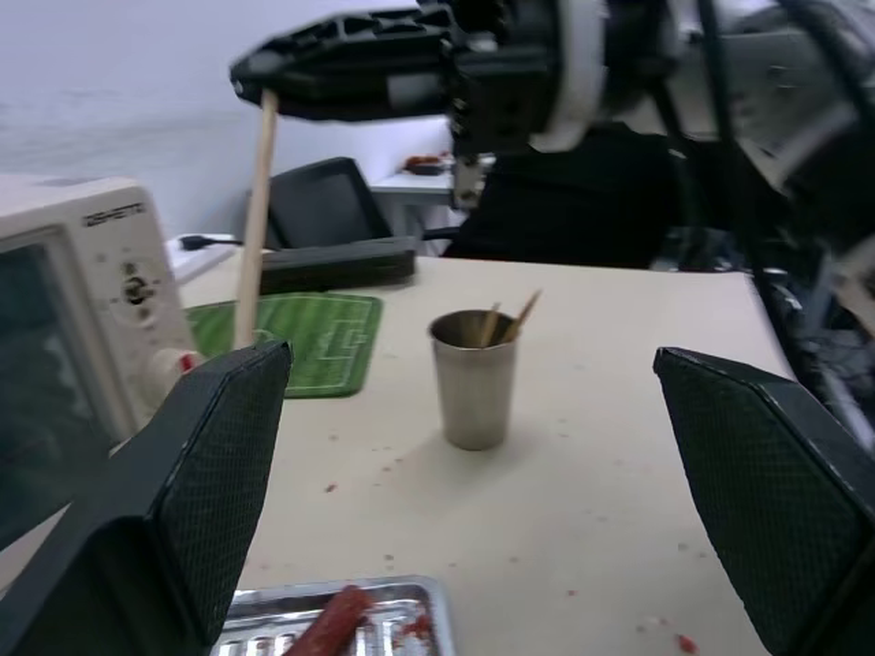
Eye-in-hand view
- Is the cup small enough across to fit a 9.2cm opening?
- Yep.
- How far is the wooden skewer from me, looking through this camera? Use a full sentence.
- The wooden skewer has a depth from the camera of 18.6cm.
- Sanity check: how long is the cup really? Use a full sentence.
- The estimate for the length of the cup is 9.9cm.
